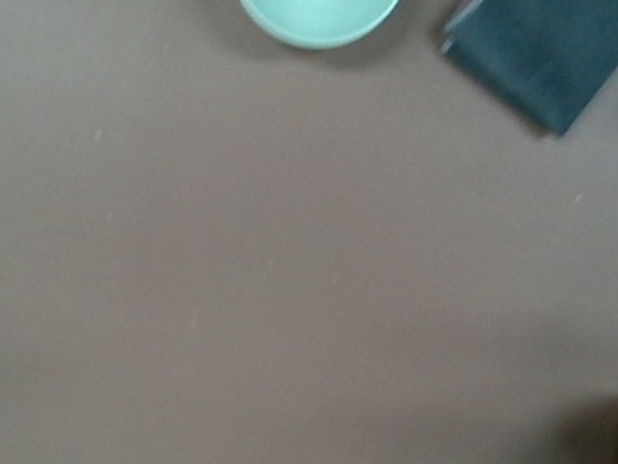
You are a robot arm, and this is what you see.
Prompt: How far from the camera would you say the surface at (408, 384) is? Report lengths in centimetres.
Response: Around 54.6 cm

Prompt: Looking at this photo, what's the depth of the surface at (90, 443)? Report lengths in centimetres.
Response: Around 54.6 cm

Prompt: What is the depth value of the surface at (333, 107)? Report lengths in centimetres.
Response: Around 51.9 cm

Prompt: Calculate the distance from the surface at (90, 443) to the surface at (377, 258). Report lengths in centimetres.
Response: Around 28.4 cm

